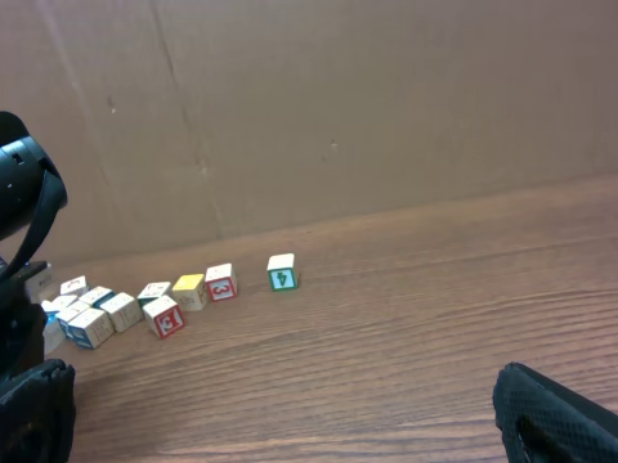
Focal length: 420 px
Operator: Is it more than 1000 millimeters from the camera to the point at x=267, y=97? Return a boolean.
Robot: False
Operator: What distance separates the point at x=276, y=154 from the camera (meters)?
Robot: Roughly 0.59 meters from the viewpoint.
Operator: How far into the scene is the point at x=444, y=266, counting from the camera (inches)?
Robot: 18 inches or so.
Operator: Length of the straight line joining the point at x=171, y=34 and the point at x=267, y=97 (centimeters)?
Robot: Just about 14 centimeters.
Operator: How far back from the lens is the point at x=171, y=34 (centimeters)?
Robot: The point at x=171, y=34 sits about 52 centimeters away.
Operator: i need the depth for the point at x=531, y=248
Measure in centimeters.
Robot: Maybe 47 centimeters.
